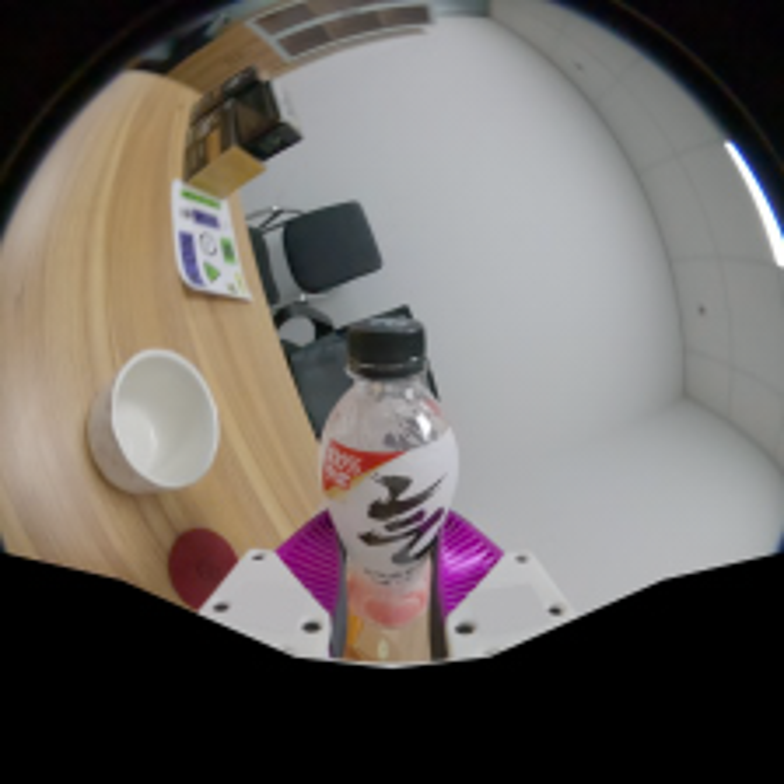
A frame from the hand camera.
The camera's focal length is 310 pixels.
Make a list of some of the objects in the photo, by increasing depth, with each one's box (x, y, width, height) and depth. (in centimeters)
- dark red coaster: [168, 528, 70, 81], 19.8 cm
- white cup: [88, 350, 132, 144], 20.0 cm
- white printed paper: [172, 178, 80, 123], 32.2 cm
- black chair: [280, 304, 133, 134], 101.9 cm
- black chair: [245, 203, 137, 119], 119.9 cm

